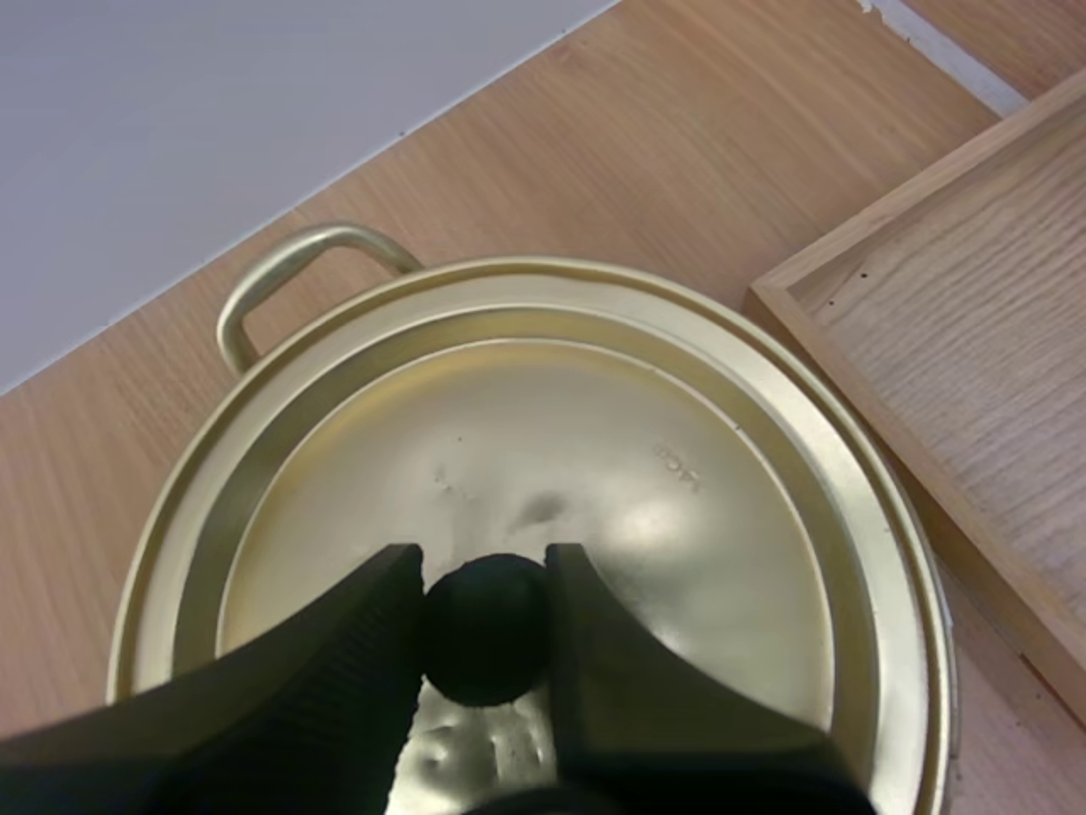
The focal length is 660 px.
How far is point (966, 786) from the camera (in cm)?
18.1
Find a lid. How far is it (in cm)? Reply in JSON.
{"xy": [518, 406], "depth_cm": 16.0}
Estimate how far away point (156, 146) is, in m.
0.224
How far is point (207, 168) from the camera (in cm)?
24.1
